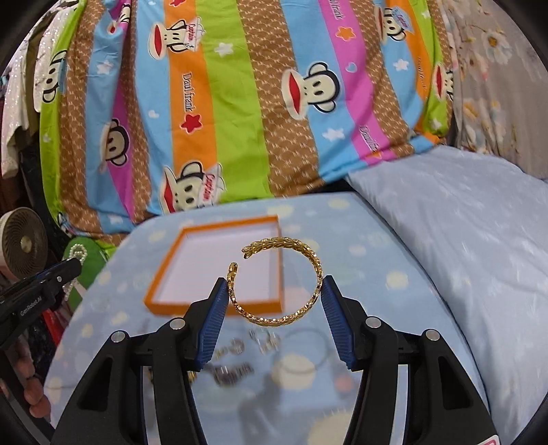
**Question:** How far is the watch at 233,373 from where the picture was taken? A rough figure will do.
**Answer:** In this image, the depth of the watch at 233,373 is roughly 20 cm.

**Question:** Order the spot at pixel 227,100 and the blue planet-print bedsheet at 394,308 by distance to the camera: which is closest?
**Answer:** The spot at pixel 227,100 and the blue planet-print bedsheet at 394,308 differ in depth, and the closer of them is the blue planet-print bedsheet at 394,308.

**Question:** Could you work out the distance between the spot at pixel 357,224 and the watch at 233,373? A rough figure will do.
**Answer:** Taking depth into account, the spot at pixel 357,224 and the watch at 233,373 are 34 cm apart.

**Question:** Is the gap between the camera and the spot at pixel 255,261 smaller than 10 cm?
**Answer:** no

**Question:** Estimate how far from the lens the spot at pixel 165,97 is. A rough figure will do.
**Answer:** In this image, the depth of the spot at pixel 165,97 is roughly 51 cm.

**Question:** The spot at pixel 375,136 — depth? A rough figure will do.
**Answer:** The distance from the camera to the spot at pixel 375,136 is 57 cm.

